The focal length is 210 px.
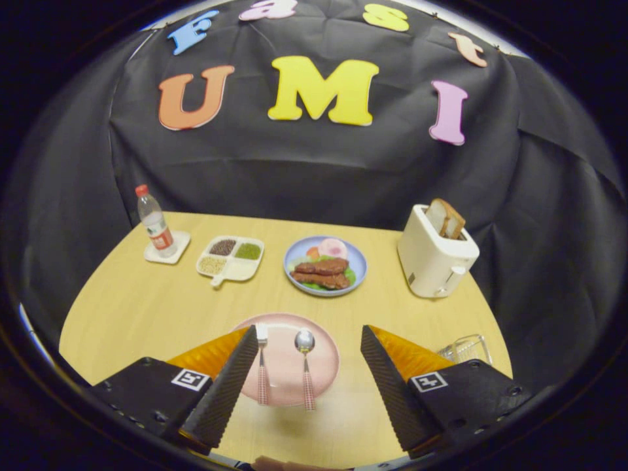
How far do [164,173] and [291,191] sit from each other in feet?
1.774

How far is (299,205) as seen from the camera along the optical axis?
2.525 feet

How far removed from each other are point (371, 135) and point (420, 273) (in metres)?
0.520

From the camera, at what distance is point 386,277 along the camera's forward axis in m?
0.518

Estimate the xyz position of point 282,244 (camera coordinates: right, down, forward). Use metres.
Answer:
(-0.092, 0.029, 0.604)

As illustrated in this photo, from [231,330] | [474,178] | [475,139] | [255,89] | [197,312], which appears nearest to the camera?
[231,330]

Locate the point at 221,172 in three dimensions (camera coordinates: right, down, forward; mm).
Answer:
(-335, -263, 680)

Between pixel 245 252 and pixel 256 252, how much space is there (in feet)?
0.092

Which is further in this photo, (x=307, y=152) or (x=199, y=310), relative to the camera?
(x=307, y=152)

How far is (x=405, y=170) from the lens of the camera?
0.682 meters

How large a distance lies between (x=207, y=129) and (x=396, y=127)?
653 mm

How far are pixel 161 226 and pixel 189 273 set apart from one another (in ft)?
0.503

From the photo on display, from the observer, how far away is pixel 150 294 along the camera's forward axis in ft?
1.197

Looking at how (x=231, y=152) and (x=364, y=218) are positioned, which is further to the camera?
(x=364, y=218)

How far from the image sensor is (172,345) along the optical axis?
27.6 cm

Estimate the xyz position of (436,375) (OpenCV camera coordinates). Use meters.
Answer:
(0.053, 0.070, 0.059)

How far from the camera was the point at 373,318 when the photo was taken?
40.4 cm

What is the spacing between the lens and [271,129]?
59.8cm

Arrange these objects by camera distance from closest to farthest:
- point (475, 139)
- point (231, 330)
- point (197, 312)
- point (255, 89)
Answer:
point (231, 330) < point (197, 312) < point (255, 89) < point (475, 139)

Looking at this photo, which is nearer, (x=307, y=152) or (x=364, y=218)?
(x=307, y=152)

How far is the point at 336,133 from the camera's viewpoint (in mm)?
614

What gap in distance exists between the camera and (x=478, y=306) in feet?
1.350

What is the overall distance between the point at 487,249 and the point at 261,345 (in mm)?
1047
